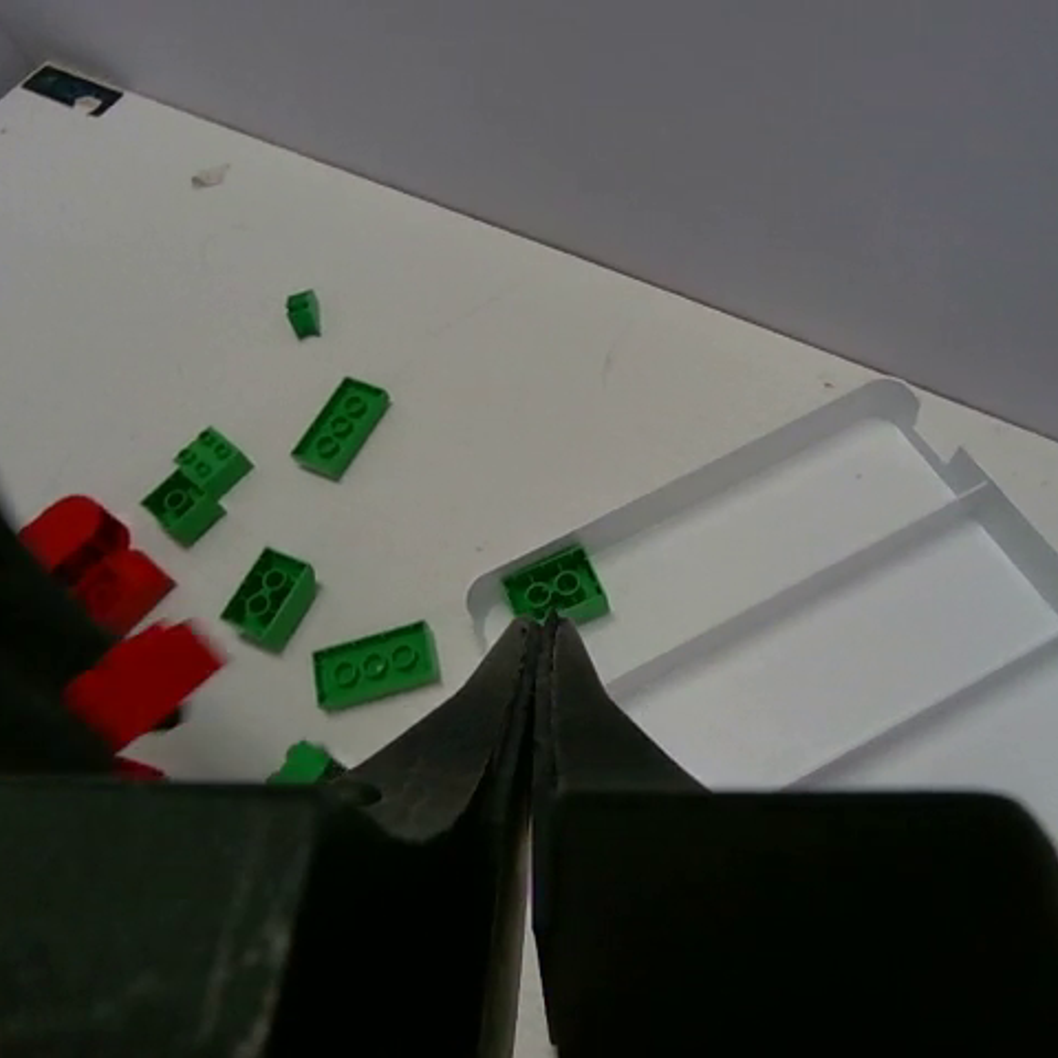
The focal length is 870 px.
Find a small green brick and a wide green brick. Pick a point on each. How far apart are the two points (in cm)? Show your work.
Small green brick: at (267, 607), depth ≈ 46.6 cm
Wide green brick: at (210, 461), depth ≈ 52.0 cm
Offset across the image ≈ 10.0 cm
Depth offset = 52.0 − 46.6 = 5.4 cm
Total distance = √(offset across the image² + depth offset²) = √(10.0² + 5.4²) = 11.4 cm
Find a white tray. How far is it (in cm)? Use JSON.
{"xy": [840, 616], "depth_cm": 44.0}
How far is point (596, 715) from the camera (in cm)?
10.0
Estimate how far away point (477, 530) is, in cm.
49.6
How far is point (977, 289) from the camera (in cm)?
42.5
